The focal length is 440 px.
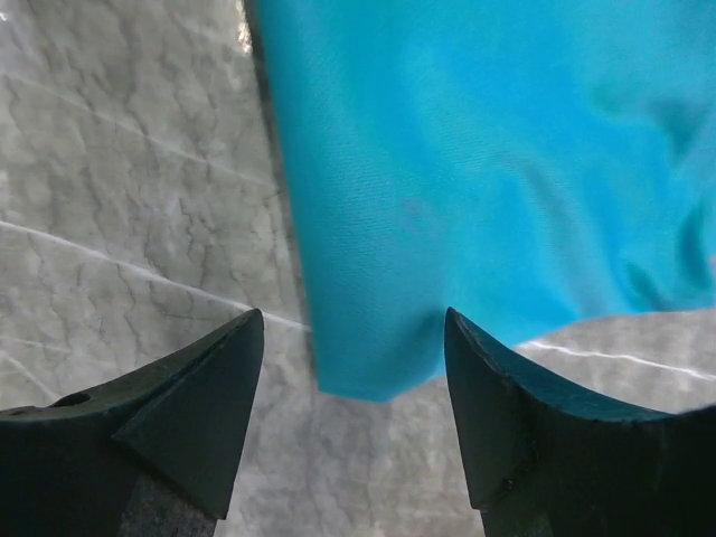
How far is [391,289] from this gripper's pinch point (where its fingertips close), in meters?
0.02

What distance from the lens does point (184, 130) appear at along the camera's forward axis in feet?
0.43

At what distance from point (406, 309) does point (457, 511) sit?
0.13 meters

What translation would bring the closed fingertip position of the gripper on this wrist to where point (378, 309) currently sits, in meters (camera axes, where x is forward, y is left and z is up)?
(0.013, -0.010, 0.003)

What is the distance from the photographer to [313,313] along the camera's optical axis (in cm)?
16.1

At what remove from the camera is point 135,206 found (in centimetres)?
13.3

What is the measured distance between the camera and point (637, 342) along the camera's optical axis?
0.777 feet

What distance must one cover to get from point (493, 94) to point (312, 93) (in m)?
0.06

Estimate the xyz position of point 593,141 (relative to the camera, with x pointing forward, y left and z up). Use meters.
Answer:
(0.169, -0.088, 0.048)

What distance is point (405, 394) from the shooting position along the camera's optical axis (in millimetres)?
192

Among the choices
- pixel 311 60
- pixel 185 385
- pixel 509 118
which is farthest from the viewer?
pixel 509 118

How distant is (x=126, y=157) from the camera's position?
5.06 inches

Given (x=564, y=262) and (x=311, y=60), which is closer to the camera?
(x=311, y=60)

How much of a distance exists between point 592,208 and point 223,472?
0.531 ft

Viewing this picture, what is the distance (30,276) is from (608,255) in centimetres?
21.0

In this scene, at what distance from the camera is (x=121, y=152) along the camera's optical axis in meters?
0.13

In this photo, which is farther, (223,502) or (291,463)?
(291,463)

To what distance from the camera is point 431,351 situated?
0.18 meters

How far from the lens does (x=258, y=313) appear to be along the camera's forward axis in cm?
14.3

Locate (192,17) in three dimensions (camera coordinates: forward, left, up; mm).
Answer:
(124, 49, 71)

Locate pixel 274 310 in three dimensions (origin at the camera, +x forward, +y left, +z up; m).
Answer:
(0.159, 0.033, -0.016)

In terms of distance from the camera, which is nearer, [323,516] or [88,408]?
[88,408]

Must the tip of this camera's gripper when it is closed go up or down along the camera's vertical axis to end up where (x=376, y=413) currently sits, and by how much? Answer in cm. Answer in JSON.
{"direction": "down", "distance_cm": 4.5}

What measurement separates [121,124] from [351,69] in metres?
0.07

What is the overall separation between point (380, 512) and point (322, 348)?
10.0 cm

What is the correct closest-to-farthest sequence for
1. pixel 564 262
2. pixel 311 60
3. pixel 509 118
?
pixel 311 60
pixel 509 118
pixel 564 262

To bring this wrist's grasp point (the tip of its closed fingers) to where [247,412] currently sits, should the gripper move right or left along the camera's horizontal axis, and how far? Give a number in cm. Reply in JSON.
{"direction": "left", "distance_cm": 3.0}
